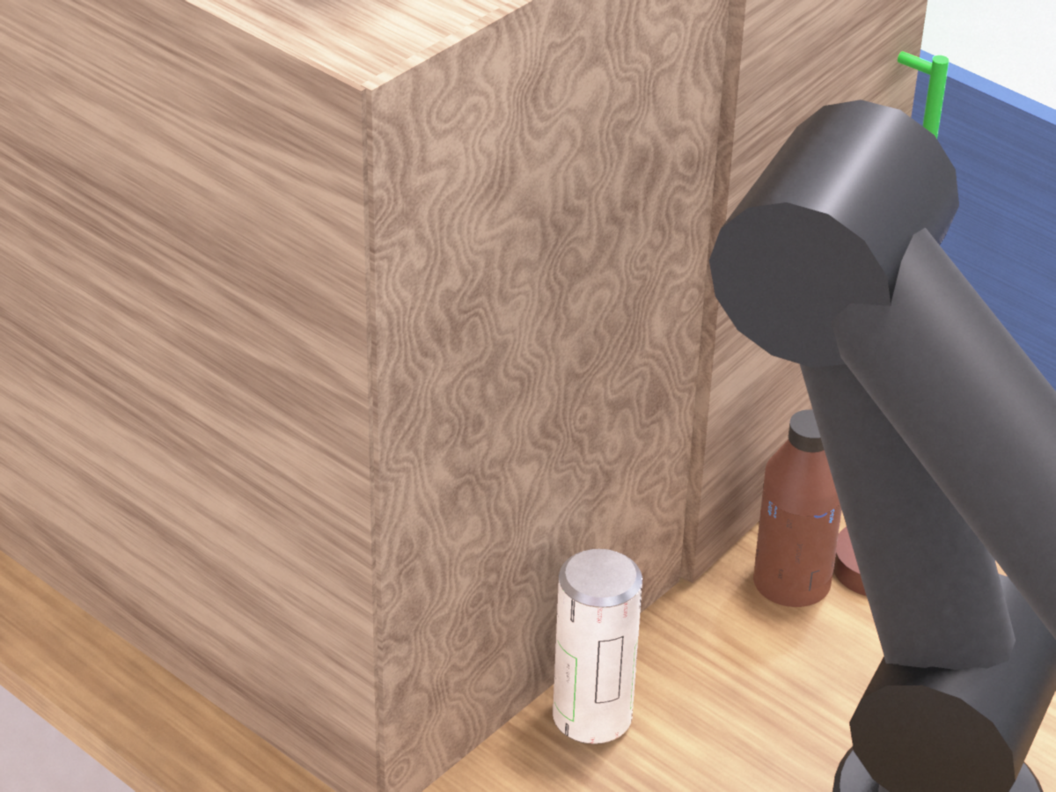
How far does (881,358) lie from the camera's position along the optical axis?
1.288 m

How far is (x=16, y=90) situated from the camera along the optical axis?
1.450 m

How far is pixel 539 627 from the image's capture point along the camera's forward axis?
1.621 meters

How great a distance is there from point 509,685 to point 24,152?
469mm

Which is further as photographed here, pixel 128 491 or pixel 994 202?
pixel 994 202

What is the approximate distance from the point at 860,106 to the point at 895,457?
195 mm

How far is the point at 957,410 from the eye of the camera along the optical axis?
1.264 meters

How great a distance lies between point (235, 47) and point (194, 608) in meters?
0.460

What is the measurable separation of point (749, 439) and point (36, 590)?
511 millimetres

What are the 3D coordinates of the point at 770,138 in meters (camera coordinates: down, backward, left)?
(-0.162, -1.553, -0.153)

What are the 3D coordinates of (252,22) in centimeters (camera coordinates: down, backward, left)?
(-19.4, -127.7, 14.3)

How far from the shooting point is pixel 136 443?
1.553 m

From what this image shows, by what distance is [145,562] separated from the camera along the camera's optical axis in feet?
5.321

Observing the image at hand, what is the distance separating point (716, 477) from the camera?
5.595 ft

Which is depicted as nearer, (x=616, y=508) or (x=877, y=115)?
(x=877, y=115)

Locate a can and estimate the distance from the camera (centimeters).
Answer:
[597,645], 156.8 centimeters

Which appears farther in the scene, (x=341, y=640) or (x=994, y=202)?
(x=994, y=202)

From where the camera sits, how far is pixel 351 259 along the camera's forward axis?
4.273ft
